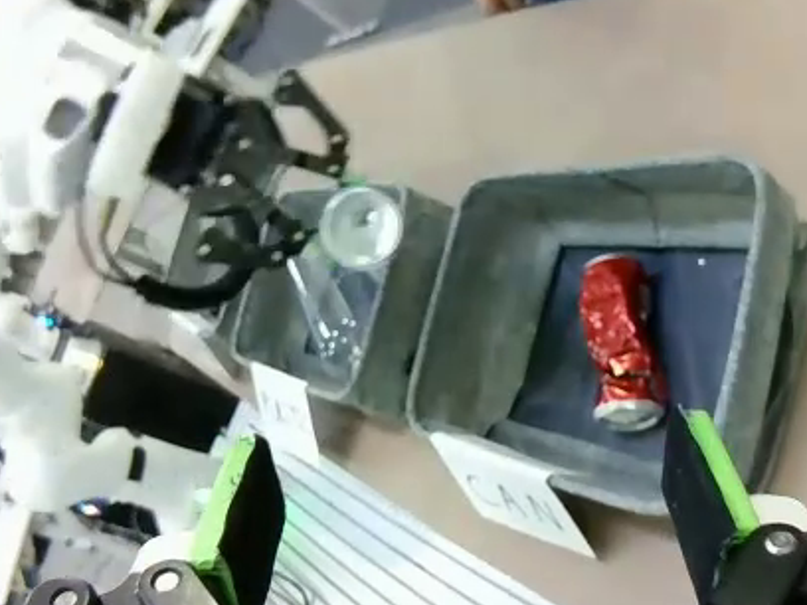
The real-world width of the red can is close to 4.5 centimetres.
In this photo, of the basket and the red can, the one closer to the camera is the red can.
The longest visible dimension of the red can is 13.2 centimetres.
